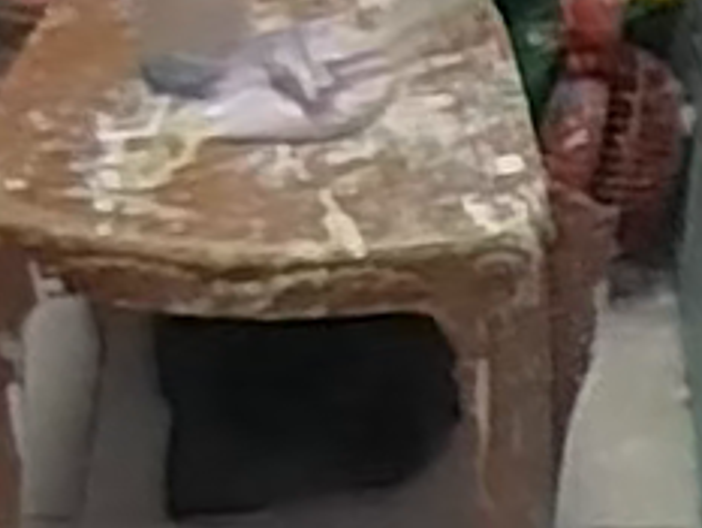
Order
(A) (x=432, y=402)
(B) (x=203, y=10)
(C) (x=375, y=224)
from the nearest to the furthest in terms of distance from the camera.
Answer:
(C) (x=375, y=224) < (B) (x=203, y=10) < (A) (x=432, y=402)

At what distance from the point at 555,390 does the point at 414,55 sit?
12.86 inches

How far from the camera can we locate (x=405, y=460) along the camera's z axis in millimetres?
2167

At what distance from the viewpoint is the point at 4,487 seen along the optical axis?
1.806 meters

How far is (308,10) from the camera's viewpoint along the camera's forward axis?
1963 mm

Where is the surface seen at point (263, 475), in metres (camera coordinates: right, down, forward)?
(-0.093, 0.225, 2.191)

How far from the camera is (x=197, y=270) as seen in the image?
1.606 metres

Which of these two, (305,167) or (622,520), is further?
(622,520)

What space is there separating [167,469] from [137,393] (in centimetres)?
8.8

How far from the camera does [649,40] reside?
2.185m

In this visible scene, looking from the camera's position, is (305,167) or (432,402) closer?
(305,167)

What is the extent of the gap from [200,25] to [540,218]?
0.449 meters

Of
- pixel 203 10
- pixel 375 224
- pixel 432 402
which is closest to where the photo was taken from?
pixel 375 224

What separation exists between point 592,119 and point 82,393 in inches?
24.68

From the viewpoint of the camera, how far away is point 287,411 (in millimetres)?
2183

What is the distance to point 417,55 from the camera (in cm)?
183.8

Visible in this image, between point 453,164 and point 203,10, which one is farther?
point 203,10

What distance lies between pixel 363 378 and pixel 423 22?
440mm

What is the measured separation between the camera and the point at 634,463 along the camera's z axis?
2.089m

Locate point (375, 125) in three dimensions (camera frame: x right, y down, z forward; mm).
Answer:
(21, -119, 1769)

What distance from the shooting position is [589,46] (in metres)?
2.196

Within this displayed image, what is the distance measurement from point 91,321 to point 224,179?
0.501 meters

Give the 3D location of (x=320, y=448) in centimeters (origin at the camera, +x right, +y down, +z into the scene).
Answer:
(-3.2, 19.5, 217.7)
